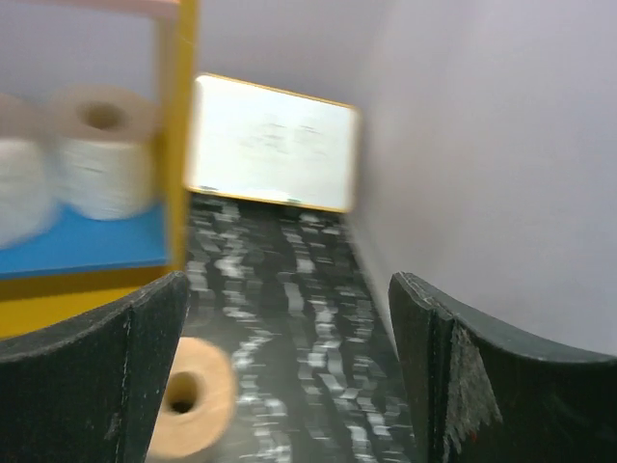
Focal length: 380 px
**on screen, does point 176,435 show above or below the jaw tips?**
below

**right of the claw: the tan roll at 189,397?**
nope

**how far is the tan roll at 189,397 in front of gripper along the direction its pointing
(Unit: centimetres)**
3.9

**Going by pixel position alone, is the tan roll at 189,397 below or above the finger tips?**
below

